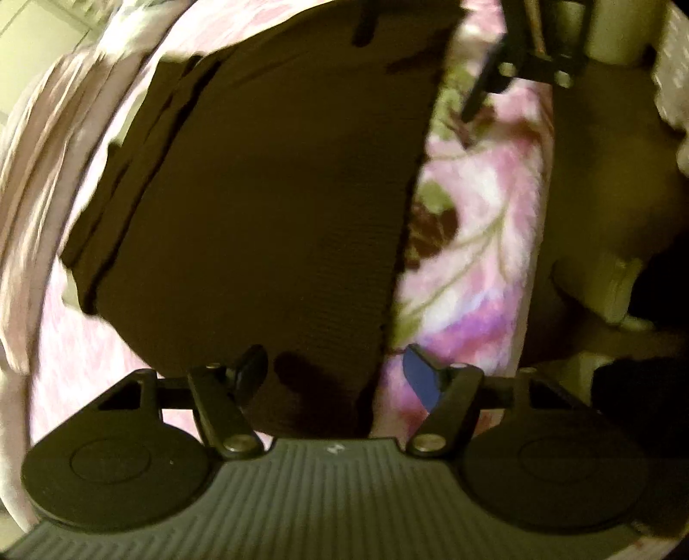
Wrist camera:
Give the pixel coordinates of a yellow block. Yellow block not visible
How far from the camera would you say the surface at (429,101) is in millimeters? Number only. 187
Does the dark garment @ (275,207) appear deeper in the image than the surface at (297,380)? Yes
